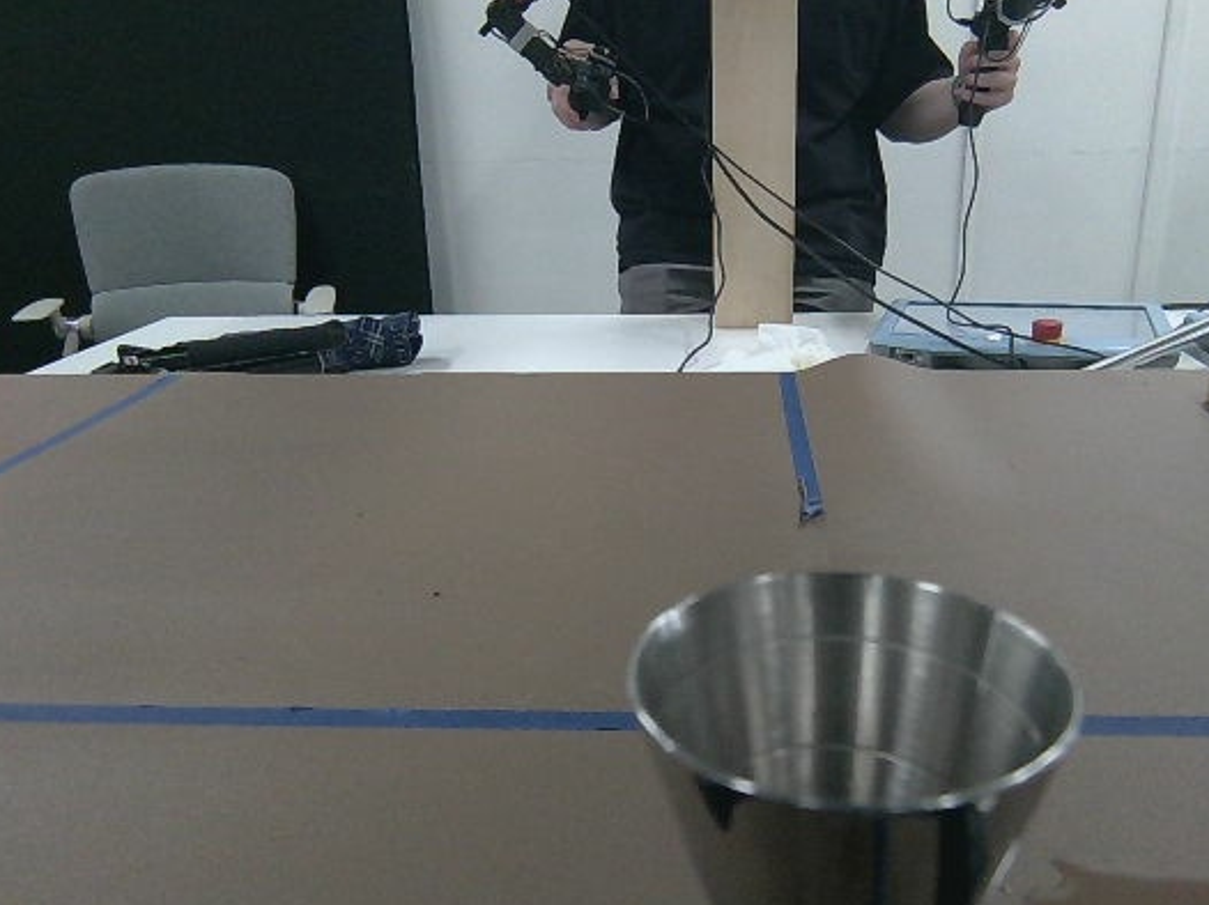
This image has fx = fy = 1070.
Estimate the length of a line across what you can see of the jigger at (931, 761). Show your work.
Physical span ~ 4.5 cm
Edges: (691, 852), (1080, 706)
Span in pixels = sqrt((1080 - 691)**2 + (852 - 706)**2) = 415 px
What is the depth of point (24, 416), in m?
0.63
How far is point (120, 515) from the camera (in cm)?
48.0
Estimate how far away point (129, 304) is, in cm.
223.7
